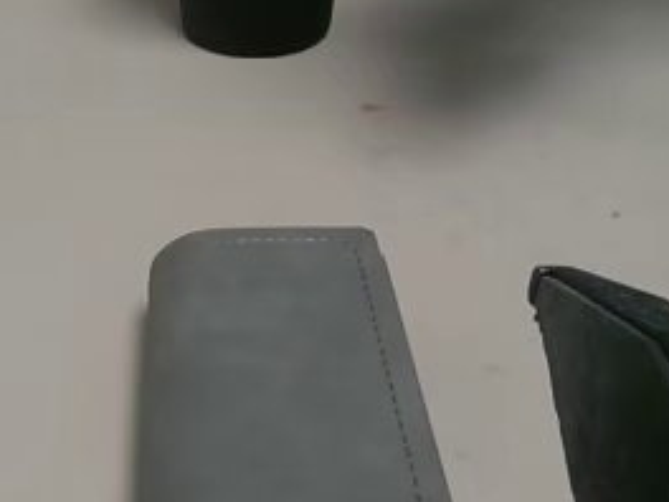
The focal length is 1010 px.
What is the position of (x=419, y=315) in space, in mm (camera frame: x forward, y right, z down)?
(266, 21, 16)

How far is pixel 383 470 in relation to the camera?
190 millimetres

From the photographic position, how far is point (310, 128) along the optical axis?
34.2 centimetres

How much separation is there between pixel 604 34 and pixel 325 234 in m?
0.21

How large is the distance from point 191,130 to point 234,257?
11.3cm

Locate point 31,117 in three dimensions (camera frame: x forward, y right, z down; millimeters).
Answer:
(337, -106, -47)

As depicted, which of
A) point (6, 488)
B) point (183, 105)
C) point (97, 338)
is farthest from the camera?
point (183, 105)

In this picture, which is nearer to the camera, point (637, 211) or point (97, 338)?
point (97, 338)

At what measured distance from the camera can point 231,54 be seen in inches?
15.00

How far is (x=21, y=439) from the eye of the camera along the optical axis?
221 mm

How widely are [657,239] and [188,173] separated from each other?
5.44 inches

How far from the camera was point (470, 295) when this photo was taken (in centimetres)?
27.4

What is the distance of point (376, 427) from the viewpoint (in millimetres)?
198

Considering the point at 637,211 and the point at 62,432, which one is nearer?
the point at 62,432

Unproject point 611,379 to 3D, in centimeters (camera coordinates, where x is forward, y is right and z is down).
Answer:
(10.6, 2.7, 1.3)

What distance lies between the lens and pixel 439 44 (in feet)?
1.31

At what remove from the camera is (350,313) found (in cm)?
22.4

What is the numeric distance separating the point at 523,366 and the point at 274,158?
11.1cm

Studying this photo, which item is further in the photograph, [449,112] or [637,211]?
[449,112]

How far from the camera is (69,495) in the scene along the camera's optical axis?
0.21 metres

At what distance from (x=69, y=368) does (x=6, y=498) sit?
0.04 metres

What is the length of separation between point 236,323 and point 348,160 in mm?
119

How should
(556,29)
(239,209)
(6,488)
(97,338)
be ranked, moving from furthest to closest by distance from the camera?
(556,29)
(239,209)
(97,338)
(6,488)
